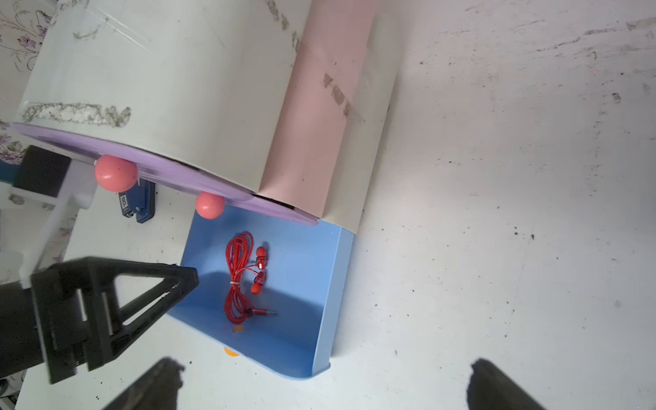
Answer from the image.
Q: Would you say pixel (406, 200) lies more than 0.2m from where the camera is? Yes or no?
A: yes
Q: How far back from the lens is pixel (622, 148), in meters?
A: 0.239m
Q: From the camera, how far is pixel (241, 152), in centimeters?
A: 13.6cm
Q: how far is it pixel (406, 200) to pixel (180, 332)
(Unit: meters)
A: 0.323m
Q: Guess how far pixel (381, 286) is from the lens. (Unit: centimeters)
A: 28.6cm
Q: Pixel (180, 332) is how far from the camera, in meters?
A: 0.377m
